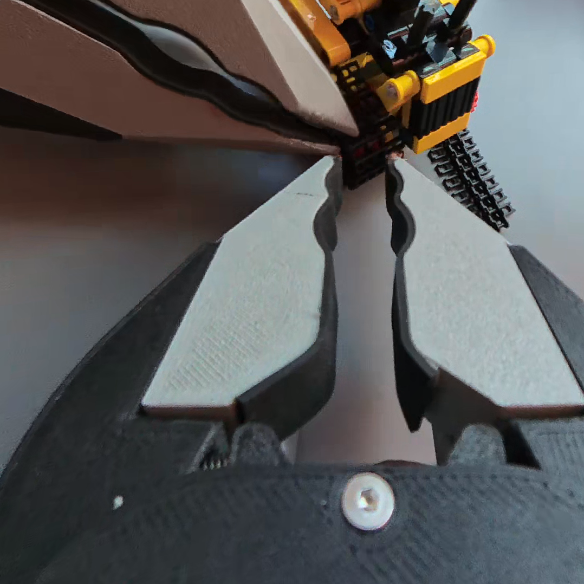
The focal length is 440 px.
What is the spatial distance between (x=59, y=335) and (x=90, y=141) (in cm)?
6.6

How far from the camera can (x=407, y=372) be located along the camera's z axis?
76mm

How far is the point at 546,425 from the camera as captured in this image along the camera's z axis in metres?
0.062

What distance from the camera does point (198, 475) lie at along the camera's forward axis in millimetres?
61

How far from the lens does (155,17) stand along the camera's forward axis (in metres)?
0.100

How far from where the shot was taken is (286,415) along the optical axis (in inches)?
3.00

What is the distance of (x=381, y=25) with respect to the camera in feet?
0.373

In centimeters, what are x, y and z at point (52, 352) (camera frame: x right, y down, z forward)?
(-6.9, 1.5, 15.2)

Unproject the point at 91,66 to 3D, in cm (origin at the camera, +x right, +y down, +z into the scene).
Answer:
(-5.0, -5.8, 11.1)

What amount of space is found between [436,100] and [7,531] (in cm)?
13.0

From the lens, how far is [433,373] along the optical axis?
0.070 metres

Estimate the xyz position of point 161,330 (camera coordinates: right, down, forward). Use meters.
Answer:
(-0.021, 0.005, 0.083)

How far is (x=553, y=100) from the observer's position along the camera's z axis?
6.71 inches

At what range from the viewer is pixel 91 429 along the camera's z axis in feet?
0.235
